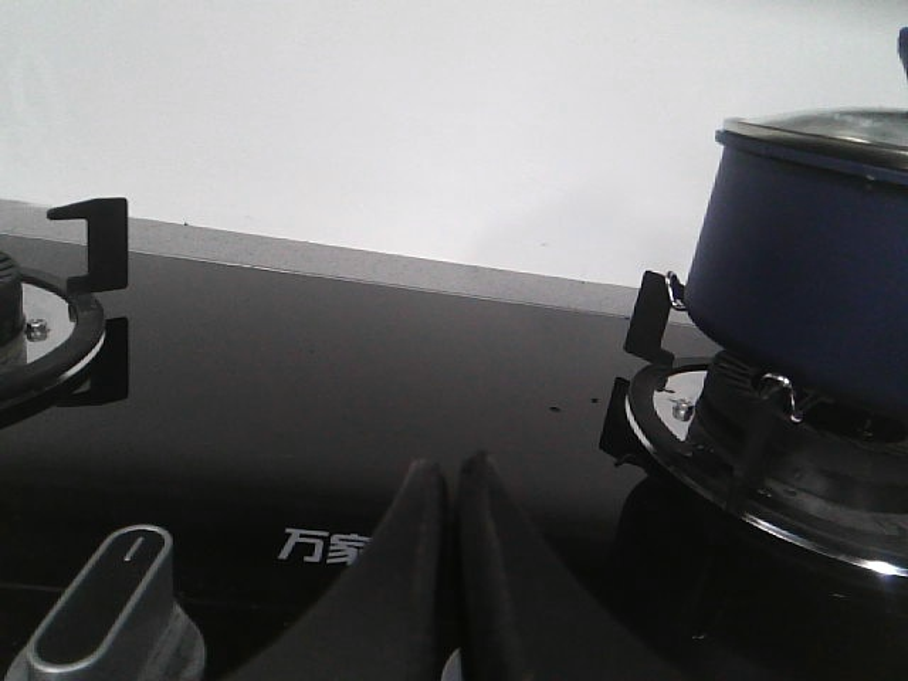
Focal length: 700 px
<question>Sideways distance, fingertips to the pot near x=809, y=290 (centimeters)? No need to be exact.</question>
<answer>Maybe 14cm to the right.</answer>
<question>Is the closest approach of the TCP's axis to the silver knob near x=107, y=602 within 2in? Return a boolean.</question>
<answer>False</answer>
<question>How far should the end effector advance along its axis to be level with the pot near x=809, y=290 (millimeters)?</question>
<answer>The pot near x=809, y=290 is 151mm ahead.</answer>
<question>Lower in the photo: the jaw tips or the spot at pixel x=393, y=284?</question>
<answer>In the photo, the jaw tips appear lower than the spot at pixel x=393, y=284.</answer>
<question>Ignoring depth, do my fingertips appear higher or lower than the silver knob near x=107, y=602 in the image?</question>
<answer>The fingertips are higher in the image.</answer>
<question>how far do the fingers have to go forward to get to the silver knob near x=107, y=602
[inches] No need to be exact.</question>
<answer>That'd be 1in.</answer>
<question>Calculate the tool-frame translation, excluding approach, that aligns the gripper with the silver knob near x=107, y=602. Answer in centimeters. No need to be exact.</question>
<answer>You'd move 8cm to the left and 4cm down.</answer>
